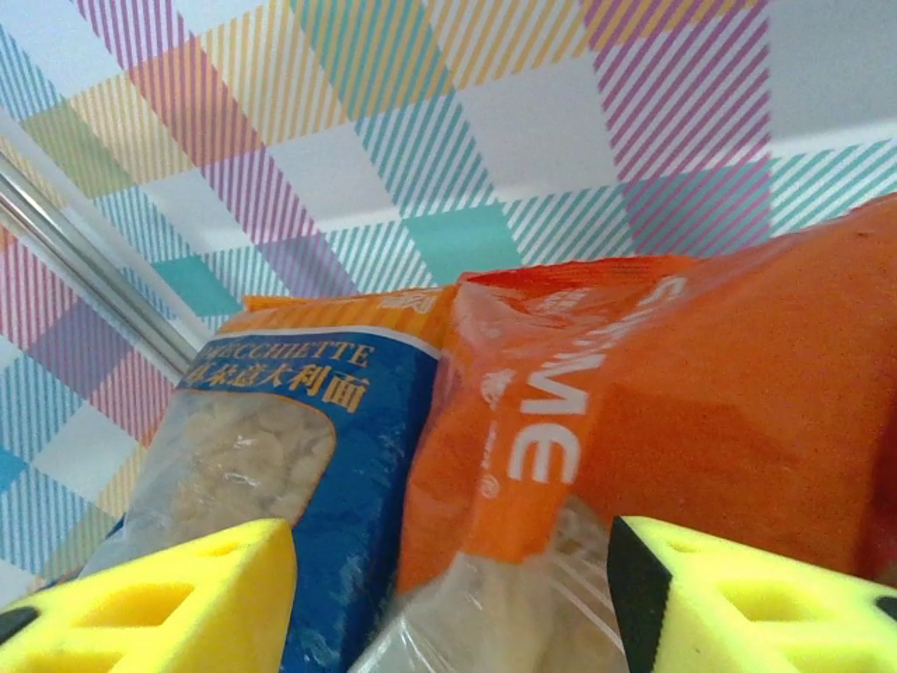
Along the camera's viewing axis, the orange bag at (711,396) is 0.122 m out.
In the wrist view, the vertical jog that puts the tool tip in line with the orange bag at (711,396) is 0.007 m up.
To reach the orange bag at (711,396), the hand has to go right.
